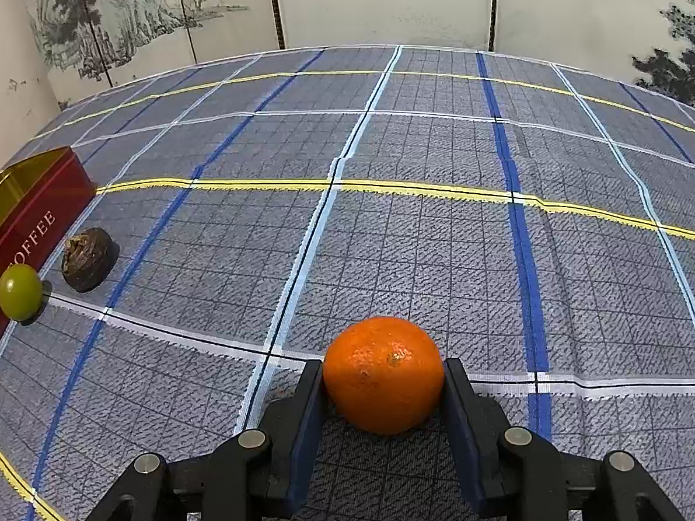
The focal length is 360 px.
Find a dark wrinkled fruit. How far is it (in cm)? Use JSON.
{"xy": [89, 256], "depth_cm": 15.3}
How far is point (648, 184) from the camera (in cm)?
20.2
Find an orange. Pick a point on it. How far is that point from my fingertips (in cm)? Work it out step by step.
Where the fingertips would meet: at (382, 377), depth ≈ 12.9 cm
Orange: at (384, 370), depth ≈ 9.9 cm
Forward = object depth − fingertip depth = 9.9 − 12.9 = -3.0 cm
Right of the fingertips ≈ 0.0 cm
Down from the fingertips ≈ -1.0 cm
Total distance = √(forward² + right² + down²) = √((-3.0)² + 0.0² + (-1.0)²) = 3.2 cm
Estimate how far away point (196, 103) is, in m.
0.329
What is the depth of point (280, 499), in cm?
6.2
